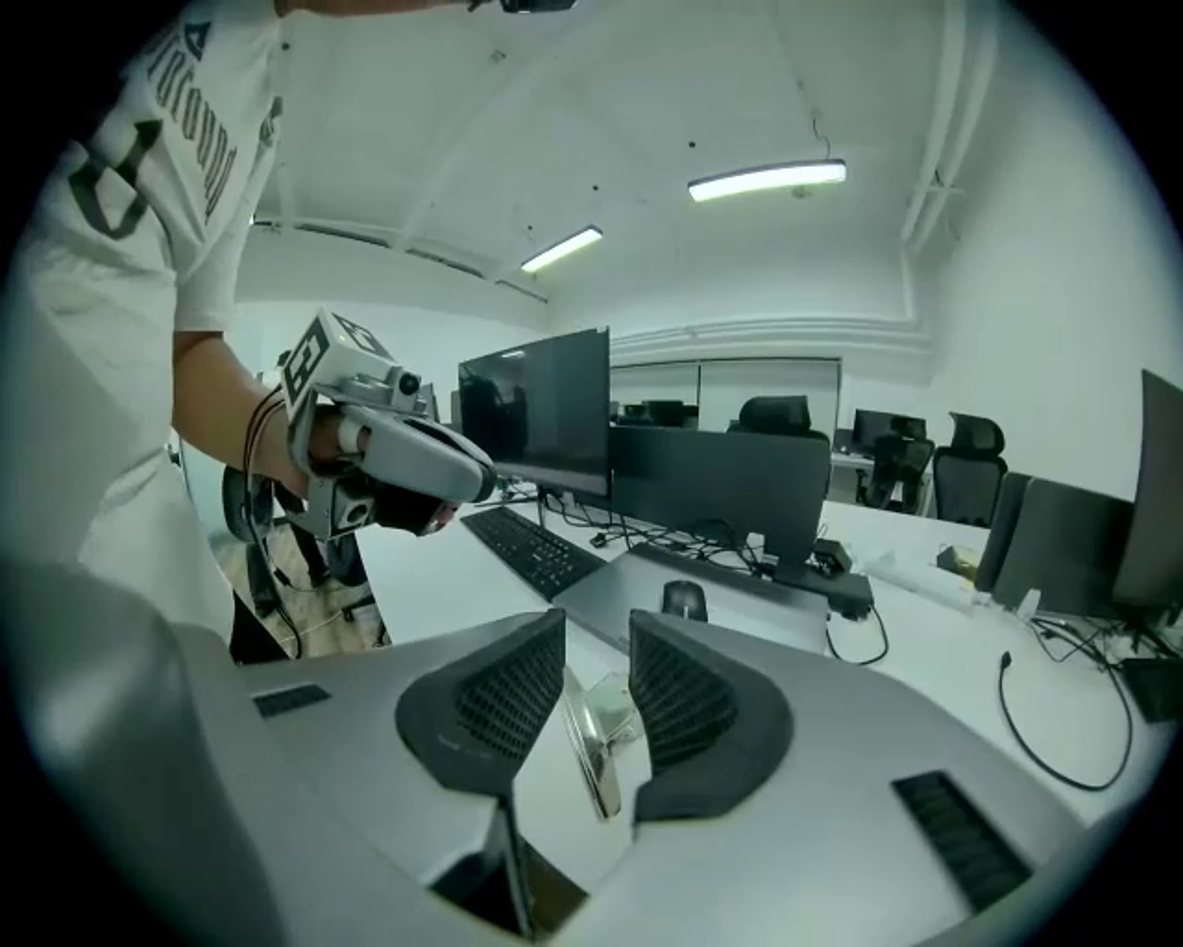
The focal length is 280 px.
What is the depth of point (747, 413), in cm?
127.3
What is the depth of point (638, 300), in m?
3.465
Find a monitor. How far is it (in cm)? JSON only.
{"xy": [531, 402], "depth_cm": 68.9}
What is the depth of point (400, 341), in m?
2.959
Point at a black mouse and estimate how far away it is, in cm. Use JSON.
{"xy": [684, 600], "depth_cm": 33.8}
